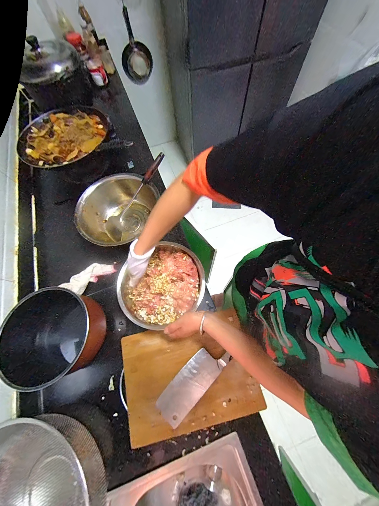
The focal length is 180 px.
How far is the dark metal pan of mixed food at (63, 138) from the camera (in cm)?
72.7
